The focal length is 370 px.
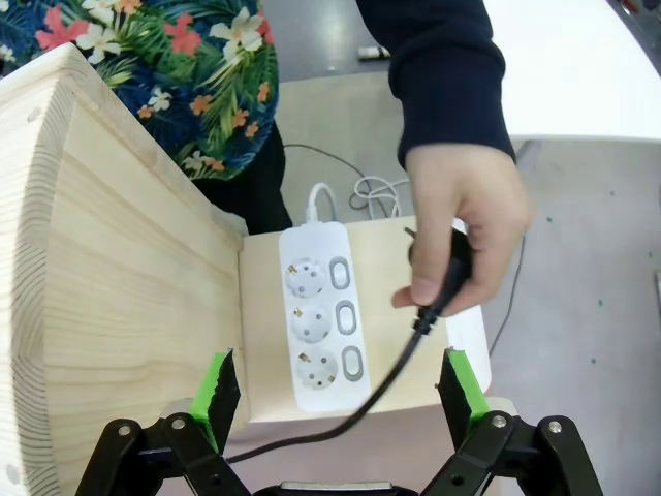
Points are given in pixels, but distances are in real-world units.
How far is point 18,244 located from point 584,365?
161.2cm

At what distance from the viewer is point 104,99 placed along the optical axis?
0.155 m

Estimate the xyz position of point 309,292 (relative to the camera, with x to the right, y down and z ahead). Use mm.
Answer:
(-20, 33, 345)

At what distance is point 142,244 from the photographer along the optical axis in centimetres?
19.9

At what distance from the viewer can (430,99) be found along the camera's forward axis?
7.58 inches

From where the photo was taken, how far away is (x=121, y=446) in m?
0.077

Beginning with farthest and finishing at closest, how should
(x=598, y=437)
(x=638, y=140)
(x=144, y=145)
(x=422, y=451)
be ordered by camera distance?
(x=598, y=437)
(x=638, y=140)
(x=422, y=451)
(x=144, y=145)

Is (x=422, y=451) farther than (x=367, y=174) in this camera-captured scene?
No

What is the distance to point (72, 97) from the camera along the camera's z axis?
0.131m

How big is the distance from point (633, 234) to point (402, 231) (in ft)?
5.326

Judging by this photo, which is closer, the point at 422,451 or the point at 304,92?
the point at 422,451

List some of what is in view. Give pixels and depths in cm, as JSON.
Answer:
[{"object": "black plug", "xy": [454, 272], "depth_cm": 20.6}]

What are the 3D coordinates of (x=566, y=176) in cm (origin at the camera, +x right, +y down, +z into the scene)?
(106.5, -36.6, 143.0)

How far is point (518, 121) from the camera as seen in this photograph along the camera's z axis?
19.69 inches

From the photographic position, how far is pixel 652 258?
1.285 m

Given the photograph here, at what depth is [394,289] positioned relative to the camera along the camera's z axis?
14.99 inches

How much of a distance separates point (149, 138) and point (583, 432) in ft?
5.314

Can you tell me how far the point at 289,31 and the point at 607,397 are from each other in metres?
2.352
